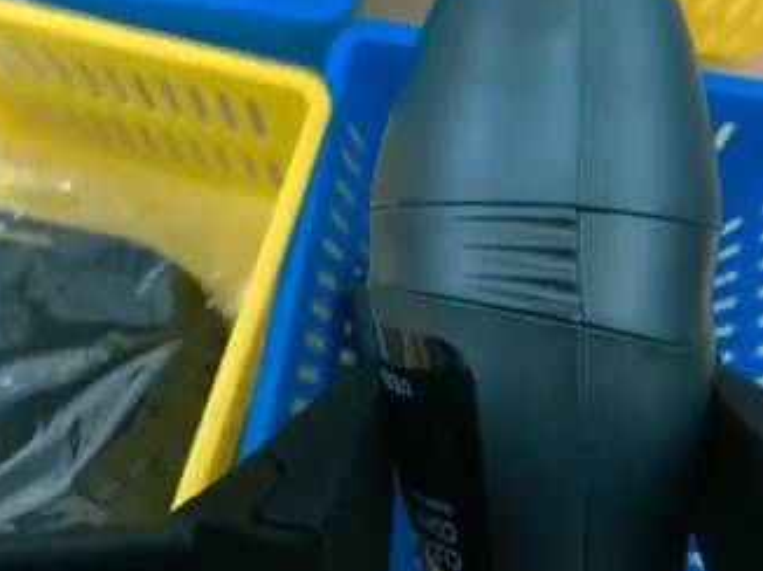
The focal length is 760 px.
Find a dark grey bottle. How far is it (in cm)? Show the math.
Position in the image: (544, 200)
Edges: (366, 301), (710, 317)
Size in the image = √((710 − 366)² + (317 − 301)²) = 344 px
True size ≈ 3.9 cm
Distance from the camera = focal length × true size ÷ size in the image = 760 × 3.9 ÷ 344 = 8.6 cm
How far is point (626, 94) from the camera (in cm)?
8.2
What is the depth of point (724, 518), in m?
0.082
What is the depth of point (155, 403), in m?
0.178
